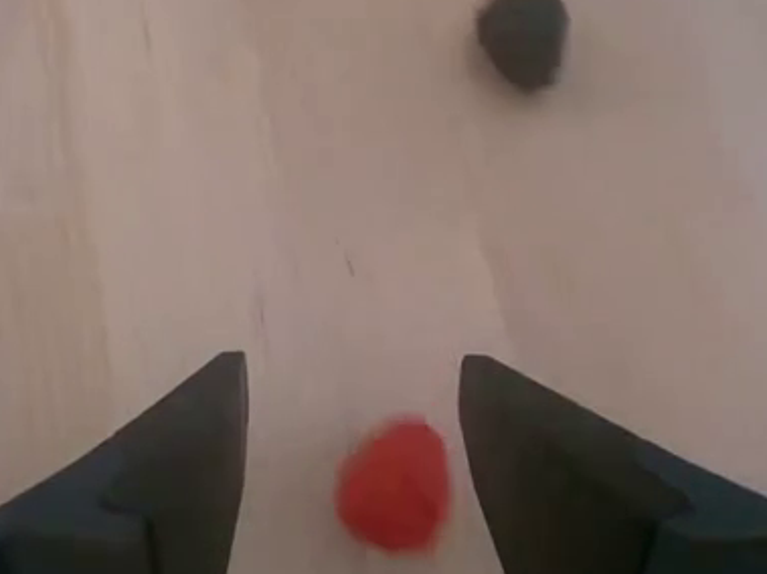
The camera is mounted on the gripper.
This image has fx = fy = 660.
TCP aim correction toward the small red berry at pixel [393, 484]	0.8cm right, 2.9cm down
three-part end effector move to the dark berry at pixel [525, 33]	4.6cm right, 5.7cm up, 8.2cm forward
forward gap from the jaw tips along the tool axis to the small red berry at pixel [393, 484]	1.4cm
